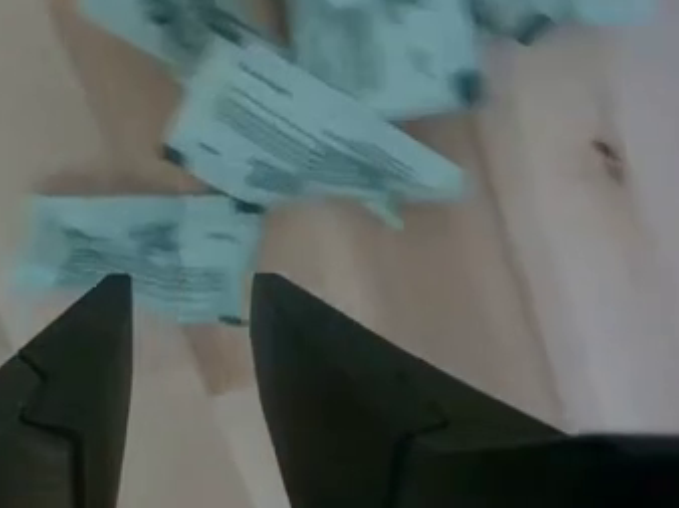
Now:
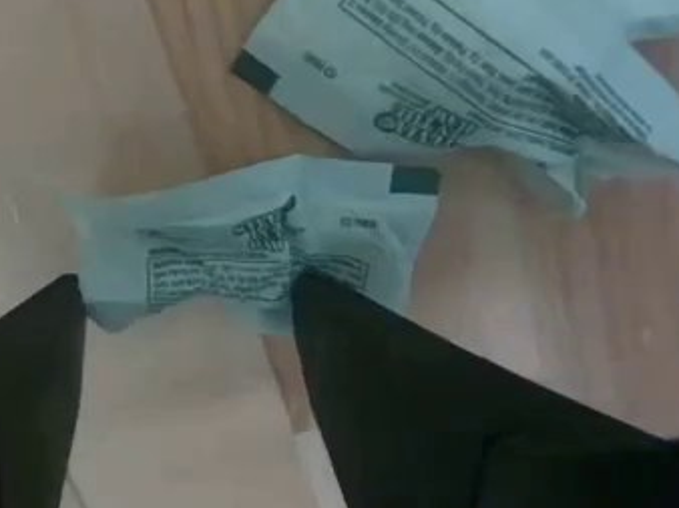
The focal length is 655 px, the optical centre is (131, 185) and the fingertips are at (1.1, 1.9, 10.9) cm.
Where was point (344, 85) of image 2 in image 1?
[225, 161]
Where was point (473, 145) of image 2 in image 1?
[311, 192]
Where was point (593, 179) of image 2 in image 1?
[401, 204]
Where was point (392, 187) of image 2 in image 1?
[245, 214]
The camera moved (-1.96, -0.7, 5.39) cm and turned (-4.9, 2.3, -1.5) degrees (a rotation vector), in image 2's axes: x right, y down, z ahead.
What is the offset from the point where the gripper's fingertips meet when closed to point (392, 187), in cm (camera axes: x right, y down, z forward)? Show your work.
Match in image 1: (245, 214)
Lens distortion: small
Corrected for the turn = (245, 214) rotated by (4.9, -2.3, 1.5) degrees = (218, 161)
Disparity in x = 218 − 392 = -174 px
Pixels from centre = 218 − 131 = 87 px
Depth = (focal length × move right − pixels from centre × move ahead) ÷ disparity = (655 × (-1.96) − 87 × 5.39) ÷ (-174) = (-1283.8 − 468.93) ÷ (-174) = -1752.73 ÷ (-174) = 10.1 cm
Right of the camera = (x − centre x) × depth ÷ focal length = (392 − 131) × 10.1 ÷ 655 = 4.0 cm
Down from the camera = (y − centre y) × depth ÷ focal length = (187 − 185) × 10.1 ÷ 655 = 0.0 cm
From the fingertips = (right, down, depth) − fingertips = (4.0, 0.0, 10.1) − (1.1, 1.9, 10.9) = (2.9, -1.9, -0.8) cm
If I closed now, would that point be between the fingertips? no
